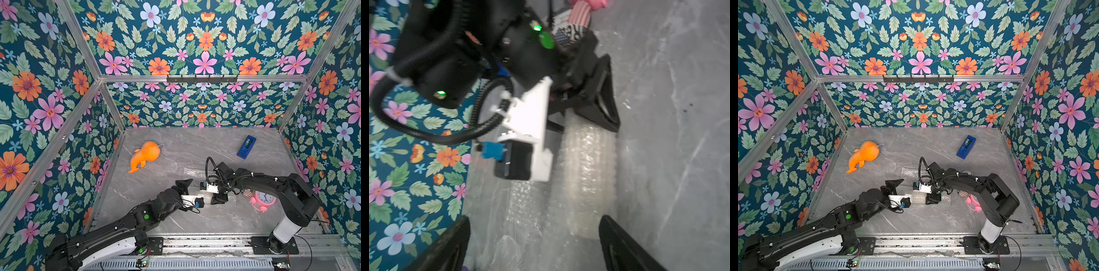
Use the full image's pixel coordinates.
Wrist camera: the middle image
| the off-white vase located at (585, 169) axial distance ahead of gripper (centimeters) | 9 |
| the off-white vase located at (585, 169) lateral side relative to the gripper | right |
